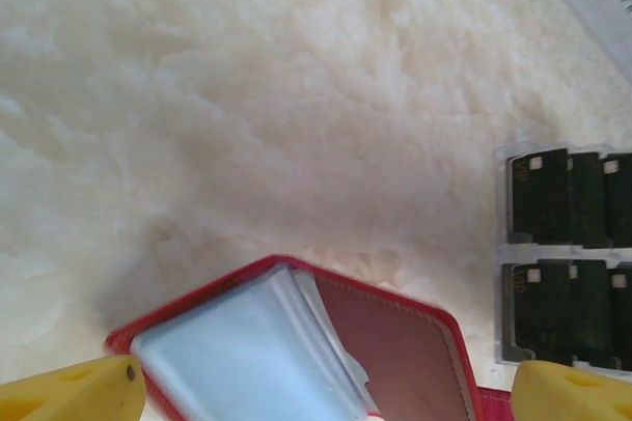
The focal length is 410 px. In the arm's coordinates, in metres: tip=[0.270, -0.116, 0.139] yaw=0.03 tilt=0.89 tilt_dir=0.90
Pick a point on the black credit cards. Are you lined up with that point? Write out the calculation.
Black credit cards: at (576, 200)
Going straight down, the gripper lands at: (196, 347)
Gap right in the image: about 0.325 m
Gap up in the image: about 0.106 m
Image right, in the arm's axes = (cos(yaw), sin(yaw)) = (cos(0.03), sin(0.03)) = (1.000, 0.030)
Image up, in the arm's axes = (-sin(yaw), cos(yaw)) = (-0.030, 1.000)
Move = gap right * image right + gap up * image up = 0.325 * (1.000, 0.030) + 0.106 * (-0.030, 1.000) = (0.322, 0.116) m
Goal = tip + move = (0.270, -0.116) + (0.322, 0.116) = (0.592, 0.000) m
Distance to move = sqrt(0.322^2 + 0.116^2) = 0.342 m
Lined up (within 0.02 m)? 0.342 >= 0.02, so no
